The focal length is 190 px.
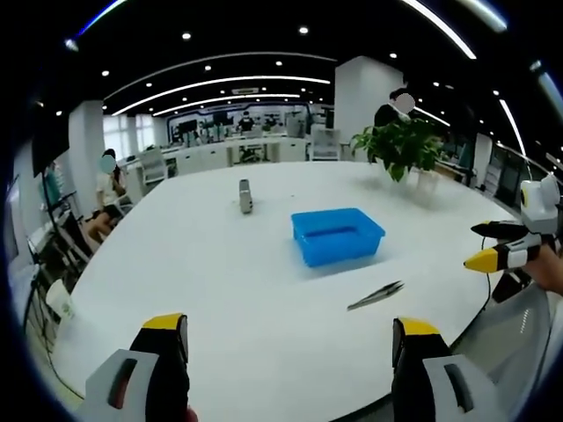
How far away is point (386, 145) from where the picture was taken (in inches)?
23.89

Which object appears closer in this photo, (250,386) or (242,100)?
(250,386)

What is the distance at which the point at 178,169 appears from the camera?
226.8 centimetres

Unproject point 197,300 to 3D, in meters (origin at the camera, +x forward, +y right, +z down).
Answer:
(0.260, -0.155, 0.117)

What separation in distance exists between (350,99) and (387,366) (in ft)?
12.569

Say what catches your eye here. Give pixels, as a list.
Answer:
- blue container [339,236]

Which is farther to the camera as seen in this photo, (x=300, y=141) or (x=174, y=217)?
(x=300, y=141)

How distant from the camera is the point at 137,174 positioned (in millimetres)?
2072

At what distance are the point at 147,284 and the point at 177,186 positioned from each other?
25.72 inches

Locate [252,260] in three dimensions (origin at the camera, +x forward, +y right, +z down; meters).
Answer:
(0.348, -0.075, 0.061)

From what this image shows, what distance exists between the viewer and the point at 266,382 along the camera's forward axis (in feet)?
0.525

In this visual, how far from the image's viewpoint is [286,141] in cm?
255.0

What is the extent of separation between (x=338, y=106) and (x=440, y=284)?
3961 mm

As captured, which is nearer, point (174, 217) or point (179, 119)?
point (174, 217)

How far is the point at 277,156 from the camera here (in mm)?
2759

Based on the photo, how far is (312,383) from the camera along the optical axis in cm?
15.9

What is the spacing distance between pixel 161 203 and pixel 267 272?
586mm

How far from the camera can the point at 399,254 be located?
0.357 meters
